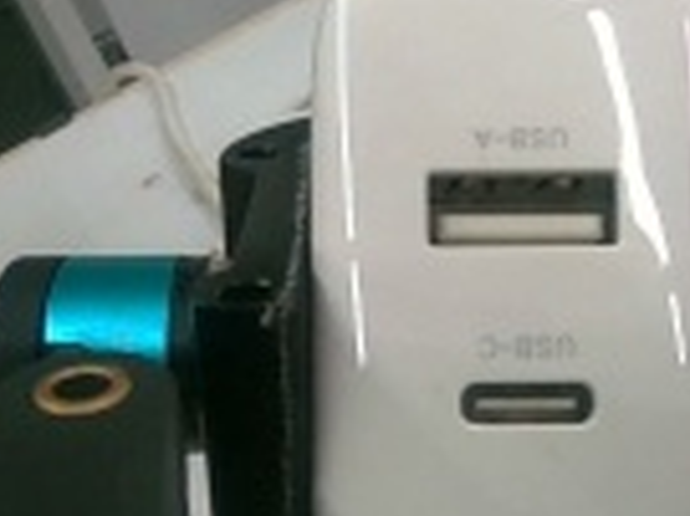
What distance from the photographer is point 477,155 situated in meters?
0.092

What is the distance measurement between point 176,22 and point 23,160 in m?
1.337

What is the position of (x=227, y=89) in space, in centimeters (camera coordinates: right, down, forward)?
(-5.7, -8.3, 55.4)

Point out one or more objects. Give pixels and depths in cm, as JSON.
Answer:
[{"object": "charger", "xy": [523, 293], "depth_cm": 9.0}]

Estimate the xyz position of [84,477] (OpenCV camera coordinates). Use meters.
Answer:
(-0.015, 0.013, 0.067)

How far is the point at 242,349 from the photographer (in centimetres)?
8.3

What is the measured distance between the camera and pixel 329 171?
94 millimetres

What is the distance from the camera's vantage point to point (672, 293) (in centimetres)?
8.9

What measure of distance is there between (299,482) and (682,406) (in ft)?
0.103

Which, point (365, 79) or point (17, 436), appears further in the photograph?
point (365, 79)

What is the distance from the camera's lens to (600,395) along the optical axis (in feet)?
0.290

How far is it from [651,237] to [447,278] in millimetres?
17

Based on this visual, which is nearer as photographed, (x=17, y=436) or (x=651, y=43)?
(x=17, y=436)

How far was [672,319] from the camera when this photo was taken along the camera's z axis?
0.291 feet

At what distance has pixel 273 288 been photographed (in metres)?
0.085

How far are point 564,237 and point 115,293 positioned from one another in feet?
0.122

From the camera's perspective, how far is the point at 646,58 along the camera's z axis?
9.2cm
